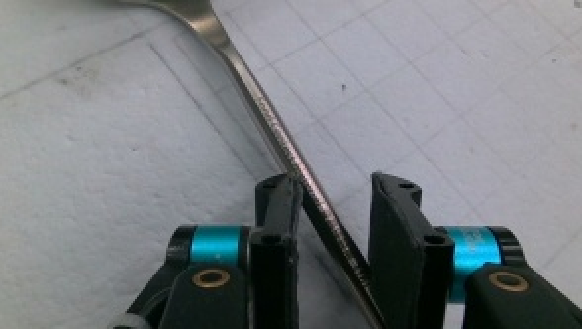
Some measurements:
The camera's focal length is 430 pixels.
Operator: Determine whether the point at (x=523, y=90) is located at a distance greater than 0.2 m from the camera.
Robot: no
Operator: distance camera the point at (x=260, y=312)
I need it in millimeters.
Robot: Estimated at 70 mm.
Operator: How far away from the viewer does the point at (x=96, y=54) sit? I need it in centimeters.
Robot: It's 12.8 cm away.
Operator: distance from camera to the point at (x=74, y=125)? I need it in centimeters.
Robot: 11.7 cm from the camera.
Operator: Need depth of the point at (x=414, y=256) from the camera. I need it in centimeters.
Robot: That's 6.9 cm.
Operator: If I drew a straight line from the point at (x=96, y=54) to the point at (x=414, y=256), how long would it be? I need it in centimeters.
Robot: Looks like 10.8 cm.
